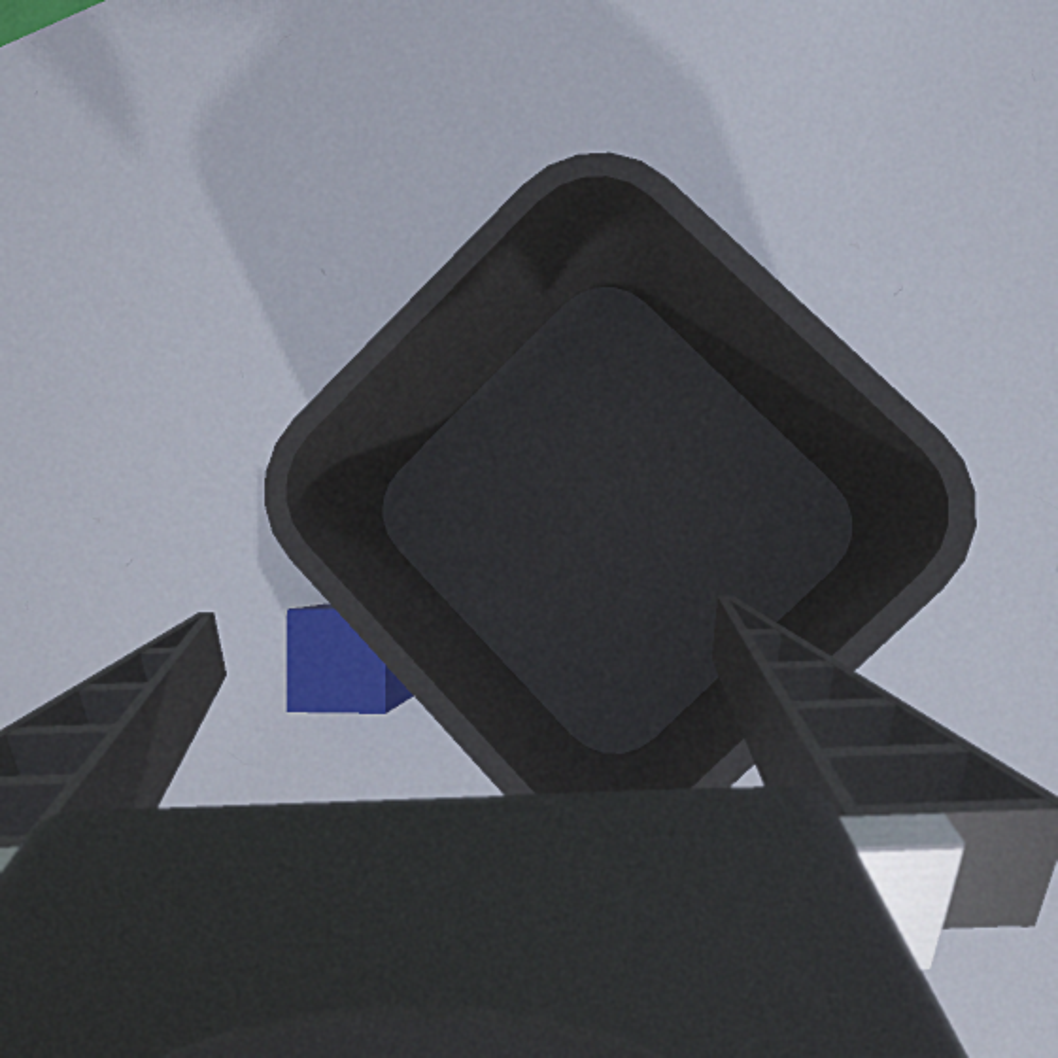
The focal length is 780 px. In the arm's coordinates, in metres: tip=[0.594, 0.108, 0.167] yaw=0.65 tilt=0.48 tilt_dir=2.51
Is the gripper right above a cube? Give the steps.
Cube: at (335, 667)
Going straight down, the gripper lands at: (528, 608)
Error right in the picture: about -0.056 m
Error up in the picture: about -0.015 m
Picture right, in the arm's axes = (cos(yaw), sin(yaw)) = (cos(0.65), sin(0.65)) = (0.796, 0.605)
Picture up, in the arm's axes = (-sin(yaw), cos(yaw)) = (-0.605, 0.796)
Move = error right * picture right + error up * picture up = -0.056 * (0.796, 0.605) + (-0.015) * (-0.605, 0.796) = (-0.036, -0.046) m
Target = tip + move = (0.594, 0.108) + (-0.036, -0.046) = (0.558, 0.062) m
Distance to move = sqrt((-0.036)^2 + (-0.046)^2) = 0.058 m
Lined up (within 0.02 m)? 0.058 >= 0.02, so no
